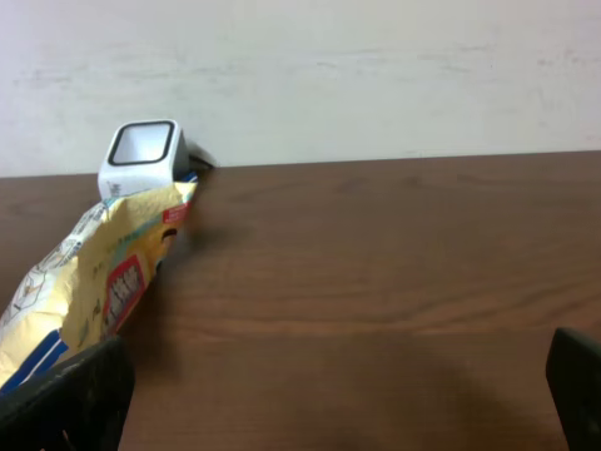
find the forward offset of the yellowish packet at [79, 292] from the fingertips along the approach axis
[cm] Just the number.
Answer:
12.9
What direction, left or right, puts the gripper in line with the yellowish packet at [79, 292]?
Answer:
left
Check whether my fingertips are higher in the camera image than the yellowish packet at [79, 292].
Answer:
no
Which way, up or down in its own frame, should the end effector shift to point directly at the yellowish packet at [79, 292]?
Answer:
down
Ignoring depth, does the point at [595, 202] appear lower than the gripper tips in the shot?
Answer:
no
